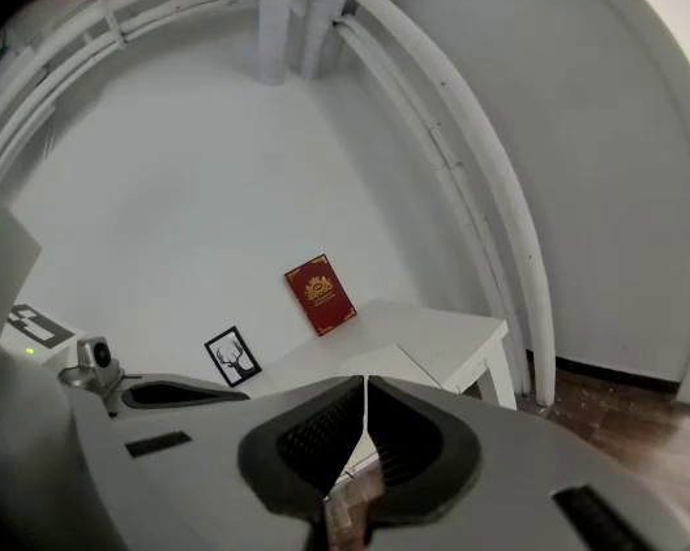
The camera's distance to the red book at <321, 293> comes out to 754 millimeters.
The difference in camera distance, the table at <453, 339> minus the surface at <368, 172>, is -573 millimeters.
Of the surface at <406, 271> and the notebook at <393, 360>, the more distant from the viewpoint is the surface at <406, 271>.
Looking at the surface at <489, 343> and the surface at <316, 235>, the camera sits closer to the surface at <489, 343>.
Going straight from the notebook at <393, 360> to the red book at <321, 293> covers 453 millimeters.
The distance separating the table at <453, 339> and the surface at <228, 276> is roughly 772 millimeters.
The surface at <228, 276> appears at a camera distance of 719 millimeters.
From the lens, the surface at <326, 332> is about 746 millimeters away.
